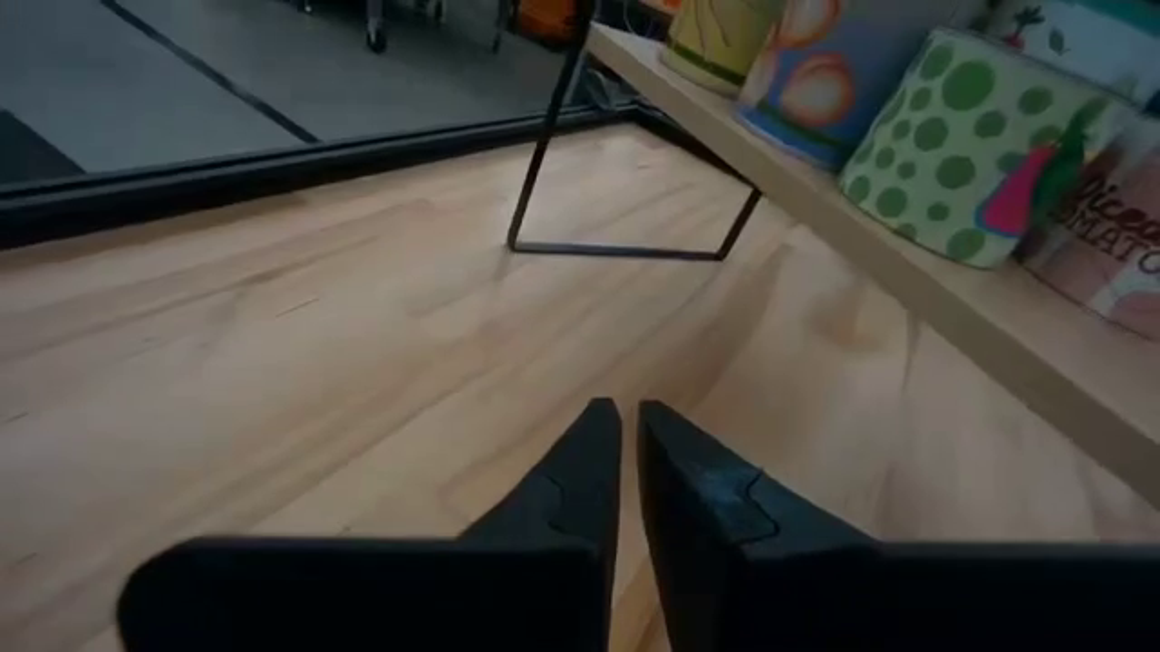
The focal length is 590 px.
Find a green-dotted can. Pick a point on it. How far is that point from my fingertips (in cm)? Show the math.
Where the fingertips would meet: at (638, 434), depth ≈ 11.0 cm
Green-dotted can: at (965, 165), depth ≈ 17.7 cm
Forward = object depth - fingertip depth = 17.7 - 11.0 = 6.7 cm
Right of the fingertips ≈ 10.6 cm
Down from the fingertips ≈ -7.0 cm
Distance = √(forward² + right² + down²) = √(6.7² + 10.6² + (-7.0)²) = 14.4 cm
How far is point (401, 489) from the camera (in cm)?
22.4
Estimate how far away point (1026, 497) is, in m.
0.369
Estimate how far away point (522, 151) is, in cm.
53.6
